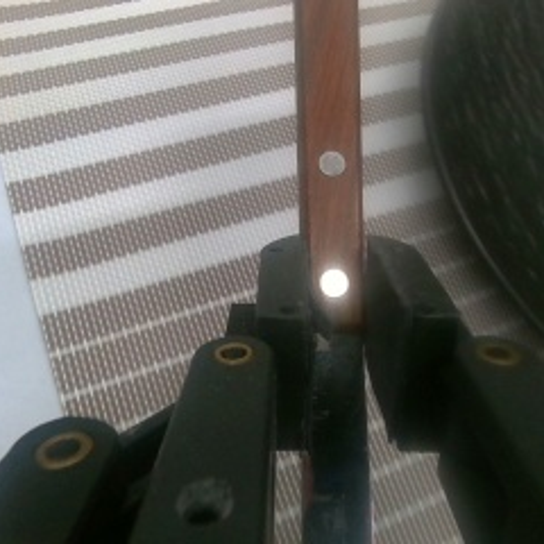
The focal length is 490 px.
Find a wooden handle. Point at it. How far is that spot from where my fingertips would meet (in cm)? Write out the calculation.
Where the fingertips would meet: pixel (329, 281), depth ~ 11.2 cm
Wooden handle: pixel (320, 177), depth ~ 9.7 cm
Forward = object depth - fingertip depth = 9.7 - 11.2 = -1.5 cm
Right of the fingertips ~ -0.3 cm
Down from the fingertips ~ -2.0 cm
Straight-line distance = sqrt(forward**2 + right**2 + down**2) = sqrt((-1.5)**2 + (-0.3)**2 + (-2.0)**2) = 2.5 cm
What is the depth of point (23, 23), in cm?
18.2
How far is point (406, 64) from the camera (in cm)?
19.3
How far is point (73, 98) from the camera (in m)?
0.169
